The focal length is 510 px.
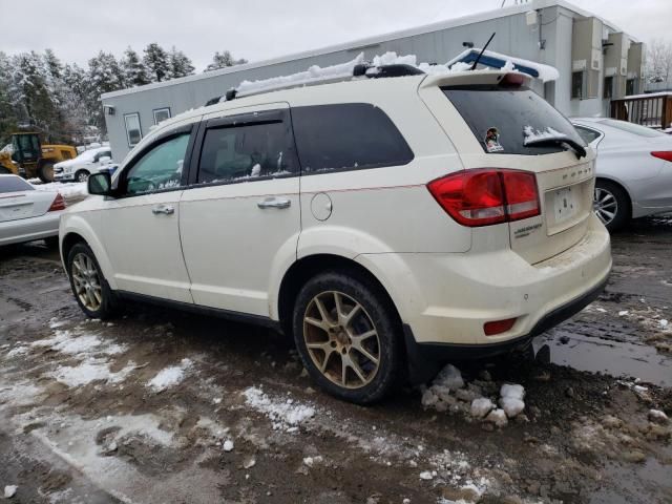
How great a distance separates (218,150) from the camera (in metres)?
3.51

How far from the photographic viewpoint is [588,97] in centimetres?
1320

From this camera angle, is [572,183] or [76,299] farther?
[76,299]

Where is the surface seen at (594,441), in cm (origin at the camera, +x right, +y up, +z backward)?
(125, -92, -247)

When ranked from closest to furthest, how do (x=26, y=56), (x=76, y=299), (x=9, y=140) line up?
(x=76, y=299)
(x=9, y=140)
(x=26, y=56)

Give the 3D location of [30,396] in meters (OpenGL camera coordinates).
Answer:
(-2.10, -0.99, -3.51)

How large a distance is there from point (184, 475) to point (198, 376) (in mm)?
1093

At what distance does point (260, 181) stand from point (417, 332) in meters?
1.34

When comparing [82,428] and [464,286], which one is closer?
[464,286]

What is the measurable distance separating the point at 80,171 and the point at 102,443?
27111mm

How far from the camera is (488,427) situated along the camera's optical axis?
8.71ft

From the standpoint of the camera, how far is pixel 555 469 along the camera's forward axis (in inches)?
90.8

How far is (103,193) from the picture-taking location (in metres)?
4.24

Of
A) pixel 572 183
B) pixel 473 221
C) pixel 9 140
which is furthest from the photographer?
pixel 9 140

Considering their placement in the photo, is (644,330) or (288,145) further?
(644,330)

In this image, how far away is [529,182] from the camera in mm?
2518

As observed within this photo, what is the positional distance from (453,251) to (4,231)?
8.10 m

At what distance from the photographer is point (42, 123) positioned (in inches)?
2397

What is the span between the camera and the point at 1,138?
54875 millimetres

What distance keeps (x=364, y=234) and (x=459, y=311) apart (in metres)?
0.61

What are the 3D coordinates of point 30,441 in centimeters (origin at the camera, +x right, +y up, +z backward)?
(-177, -110, -295)

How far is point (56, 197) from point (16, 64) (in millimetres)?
76221

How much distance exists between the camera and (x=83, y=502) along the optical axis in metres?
2.39
